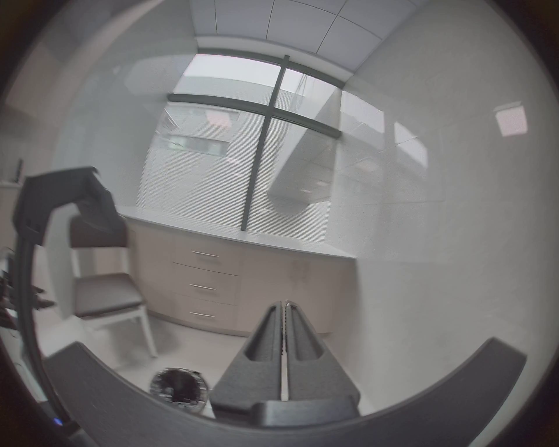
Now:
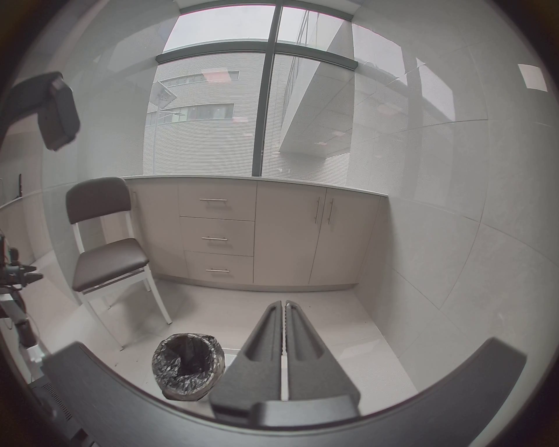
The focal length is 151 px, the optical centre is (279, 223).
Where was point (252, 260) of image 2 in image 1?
[235, 308]
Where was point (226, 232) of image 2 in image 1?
[214, 282]
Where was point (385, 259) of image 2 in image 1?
[353, 312]
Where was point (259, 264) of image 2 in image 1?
[240, 312]
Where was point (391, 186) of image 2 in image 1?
[360, 248]
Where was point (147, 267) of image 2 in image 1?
[142, 306]
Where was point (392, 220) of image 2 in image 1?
[360, 278]
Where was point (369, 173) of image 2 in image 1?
[343, 234]
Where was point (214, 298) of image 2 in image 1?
[196, 338]
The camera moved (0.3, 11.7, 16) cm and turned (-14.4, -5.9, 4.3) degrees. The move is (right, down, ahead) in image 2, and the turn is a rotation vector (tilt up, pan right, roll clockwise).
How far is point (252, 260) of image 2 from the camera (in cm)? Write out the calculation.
Same point in image 1: (235, 308)
Lens distortion: too large to triangulate
Estimated depth ~ 89.6 cm
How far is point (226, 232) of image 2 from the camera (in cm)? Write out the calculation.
Same point in image 1: (214, 282)
Lens distortion: too large to triangulate
Estimated depth ~ 82.9 cm
